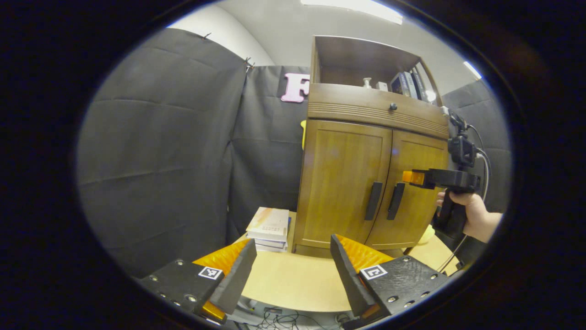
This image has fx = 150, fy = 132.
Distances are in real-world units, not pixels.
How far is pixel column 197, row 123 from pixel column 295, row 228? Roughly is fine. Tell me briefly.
Just about 87 centimetres.
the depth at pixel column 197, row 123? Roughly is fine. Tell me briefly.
The camera is 74 centimetres from pixel column 197, row 123.
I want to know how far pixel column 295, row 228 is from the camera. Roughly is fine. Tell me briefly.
Looks like 55 centimetres.
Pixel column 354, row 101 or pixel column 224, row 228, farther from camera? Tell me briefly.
The more distant is pixel column 224, row 228.
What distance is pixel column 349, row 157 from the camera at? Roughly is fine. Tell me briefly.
Its depth is about 46 centimetres.
